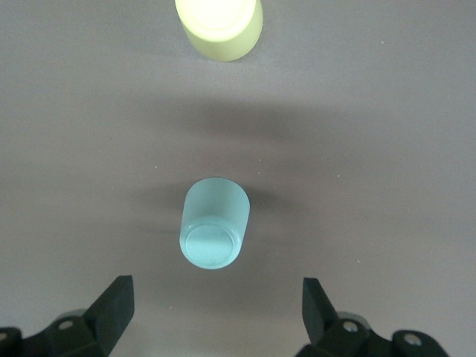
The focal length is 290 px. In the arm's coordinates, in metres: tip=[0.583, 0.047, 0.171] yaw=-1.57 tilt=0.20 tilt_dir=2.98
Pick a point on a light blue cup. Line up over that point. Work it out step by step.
Light blue cup: at (216, 215)
Spot straight below the gripper: (232, 195)
Offset right in the image ~ -0.012 m
Offset up in the image ~ -0.003 m
Image right, in the arm's axes = (cos(yaw), sin(yaw)) = (cos(-1.57), sin(-1.57)) = (0.001, -1.000)
Image up, in the arm's axes = (-sin(yaw), cos(yaw)) = (1.000, 0.001)
Move = offset right * image right + offset up * image up = -0.012 * (0.001, -1.000) + (-0.003) * (1.000, 0.001) = (-0.003, 0.012) m
Target = tip + move = (0.583, 0.047) + (-0.003, 0.012) = (0.580, 0.059) m
Length of the move = sqrt((-0.003)**2 + 0.012**2) = 0.012 m
Already lined up (within 0.02 m)? 0.012 < 0.02, so yes
